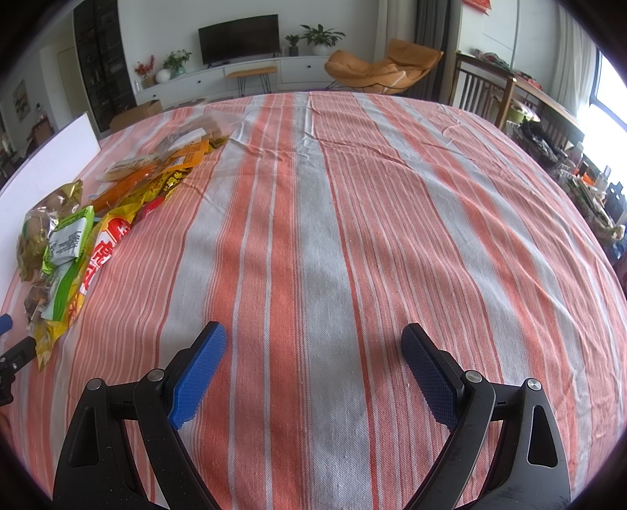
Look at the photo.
### depth from camera for the surface at x=343, y=134
(A) 9.6 inches (B) 4.7 inches
(A) 9.6 inches

### Is the surface at x=465, y=159 less than 3.9 inches away from where the picture was taken?
(A) No (B) Yes
(A) No

### So how far is the surface at x=343, y=134 from the surface at x=353, y=176?
(A) 3.5 inches (B) 2.0 inches
(A) 3.5 inches

